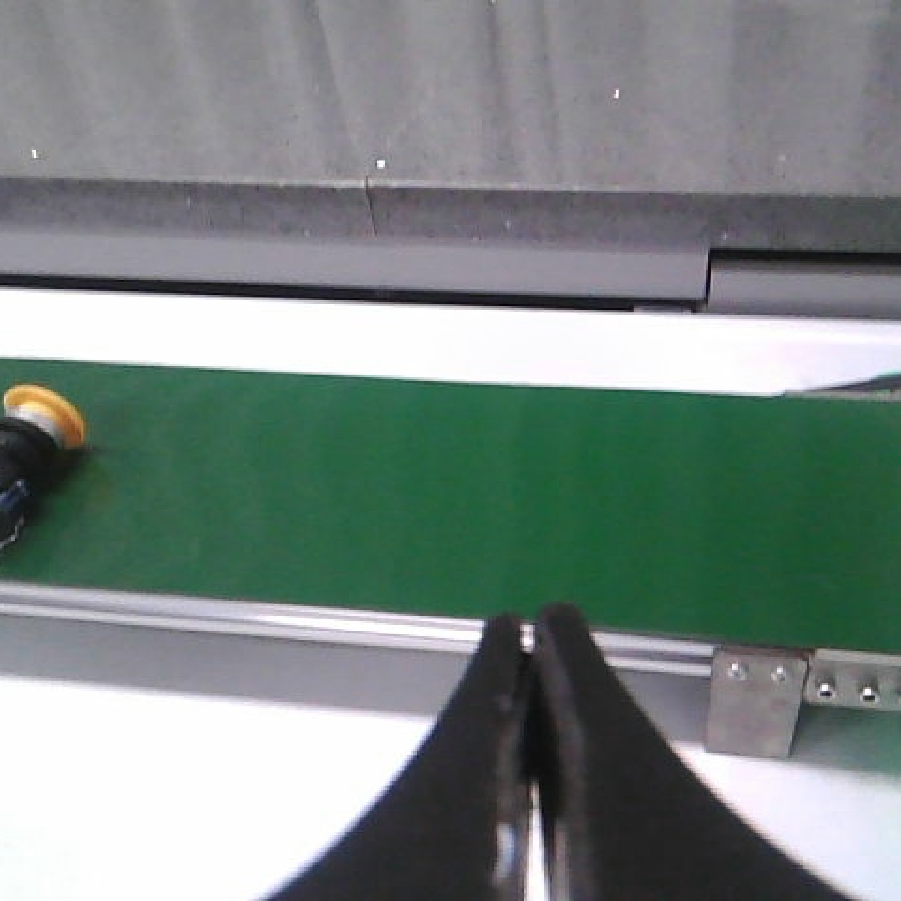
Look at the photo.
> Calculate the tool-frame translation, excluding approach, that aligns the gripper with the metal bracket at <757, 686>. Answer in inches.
right by 3.2 inches, down by 5.5 inches
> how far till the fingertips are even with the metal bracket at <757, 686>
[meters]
approx. 0.191 meters
